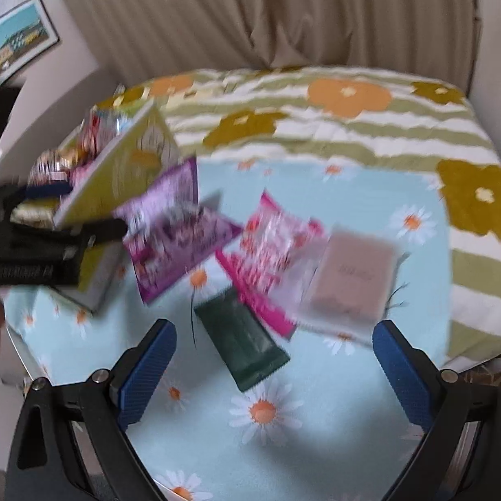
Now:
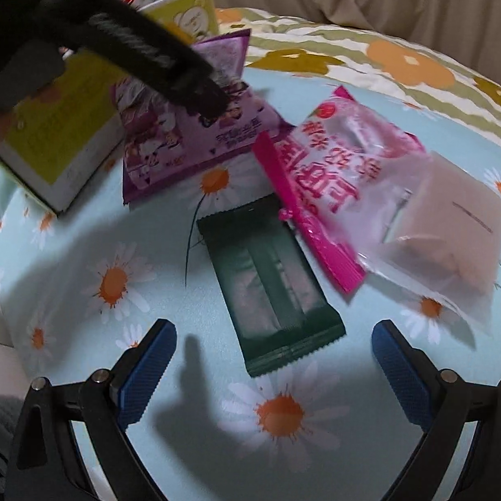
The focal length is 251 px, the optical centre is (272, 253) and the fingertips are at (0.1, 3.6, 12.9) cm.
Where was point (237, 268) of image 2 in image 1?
[222, 333]
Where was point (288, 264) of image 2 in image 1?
[249, 326]
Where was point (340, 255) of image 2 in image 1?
[277, 316]
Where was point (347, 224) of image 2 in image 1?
[276, 298]
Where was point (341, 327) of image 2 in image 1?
[286, 356]
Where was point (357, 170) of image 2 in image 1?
[275, 266]
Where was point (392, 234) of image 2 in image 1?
[306, 296]
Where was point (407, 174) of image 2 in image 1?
[315, 250]
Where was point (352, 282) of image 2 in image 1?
[287, 330]
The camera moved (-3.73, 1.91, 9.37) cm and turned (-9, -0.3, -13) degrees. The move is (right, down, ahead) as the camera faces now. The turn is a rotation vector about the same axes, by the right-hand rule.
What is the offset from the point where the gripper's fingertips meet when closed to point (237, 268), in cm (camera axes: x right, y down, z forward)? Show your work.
Match in image 1: (222, 333)
Lens distortion: too large to triangulate
Depth ≈ 13.5 cm
Right of the camera = (x - centre x) * depth / focal length = (237 - 272) * 13.5 / 251 = -1.9 cm
Down from the camera = (y - centre y) * depth / focal length = (268 - 253) * 13.5 / 251 = 0.8 cm
From the fingertips = (right, down, depth) - fingertips = (-1.9, 0.8, 13.5) - (0.1, 3.6, 12.9) = (-2.0, -2.8, 0.6) cm
Between the fingers? no
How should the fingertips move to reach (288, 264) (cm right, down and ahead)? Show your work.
Match in image 1: (249, 326)
Lens distortion: small
Corrected for the turn = (249, 326) rotated by (9, 0.3, 13) degrees = (240, 278)
Disparity in x = 240 - 288 = -48 px
Pixels from centre = 240 - 272 = -32 px
Depth = (focal length * move right - pixels from centre * move ahead) / disparity = (251 * (-3.73) - (-32) * 9.37) / (-48) = (-936.23 - (-299.84)) / (-48) = -636.39 / (-48) = 13.3 cm
Right of the camera = (x - centre x) * depth / focal length = (288 - 272) * 13.3 / 251 = 0.8 cm
Down from the camera = (y - centre y) * depth / focal length = (264 - 253) * 13.3 / 251 = 0.6 cm
From the fingertips = (right, down, depth) - fingertips = (0.8, 0.6, 13.3) - (0.1, 3.6, 12.9) = (0.7, -3.0, 0.4) cm
Between the fingers? no
